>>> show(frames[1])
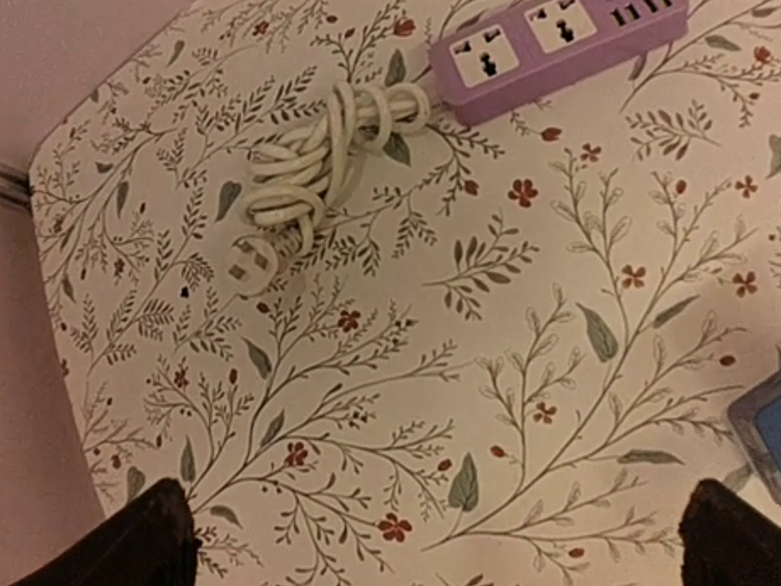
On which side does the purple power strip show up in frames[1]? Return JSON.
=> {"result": "right"}
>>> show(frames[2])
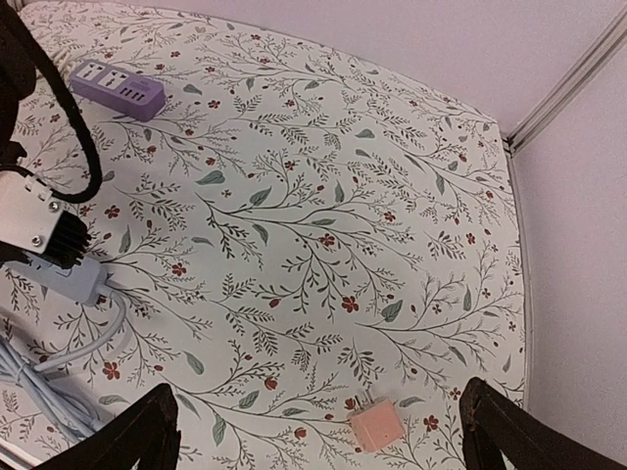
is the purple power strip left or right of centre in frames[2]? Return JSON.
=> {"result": "left"}
